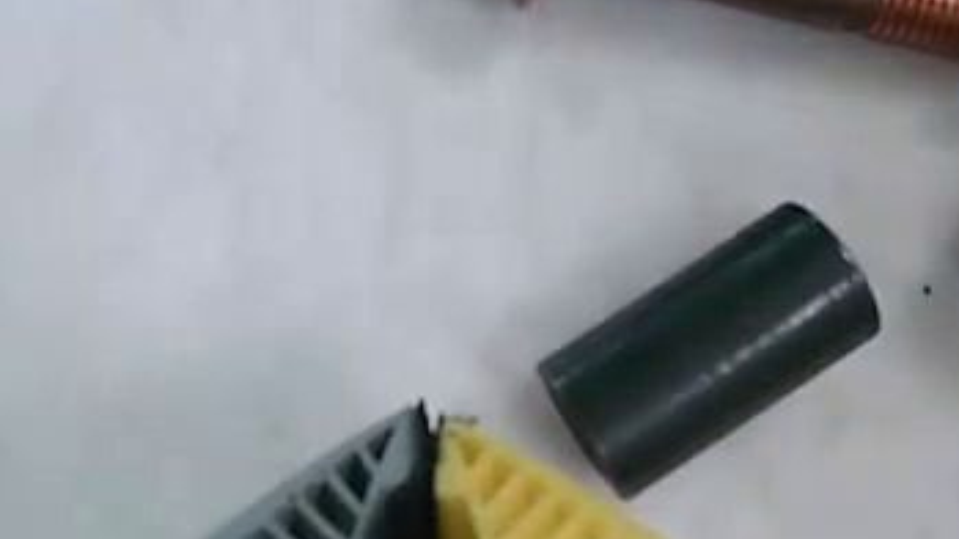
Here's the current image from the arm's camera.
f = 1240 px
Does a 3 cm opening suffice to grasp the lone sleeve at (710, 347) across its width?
Yes
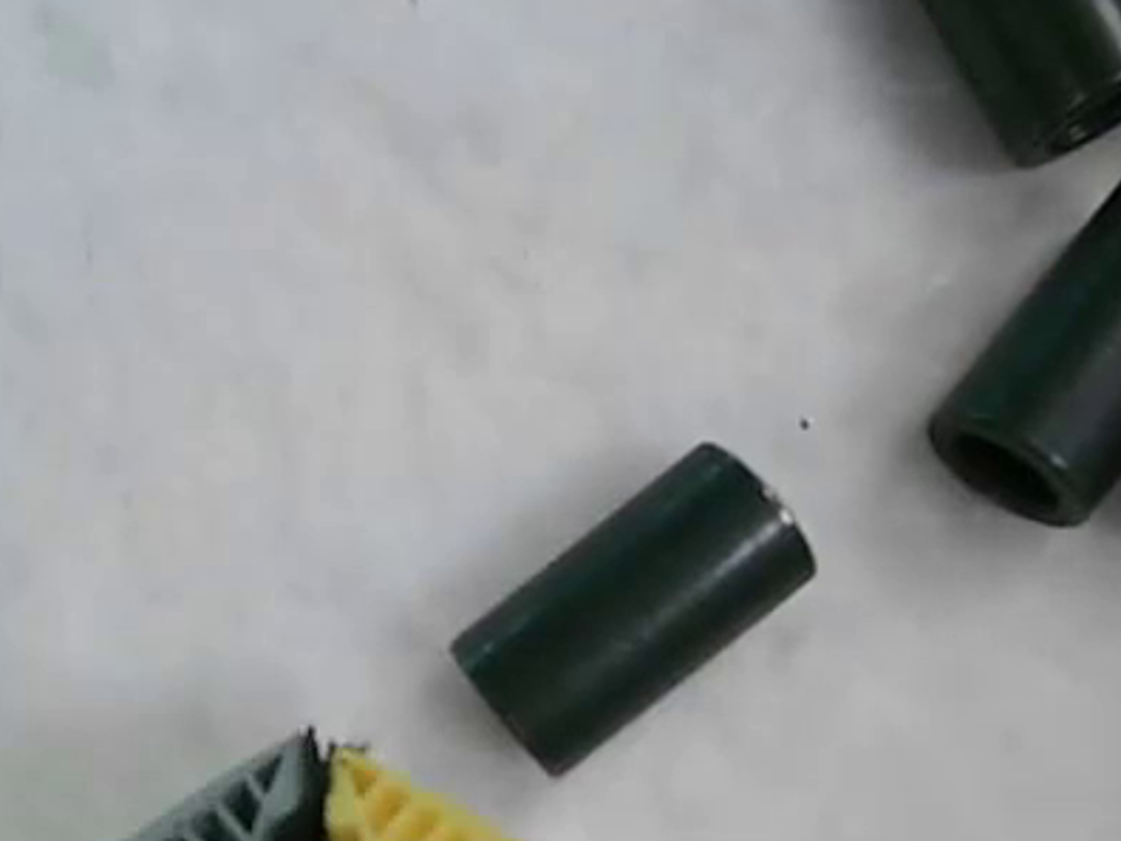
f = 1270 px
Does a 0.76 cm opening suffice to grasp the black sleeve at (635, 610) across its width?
No
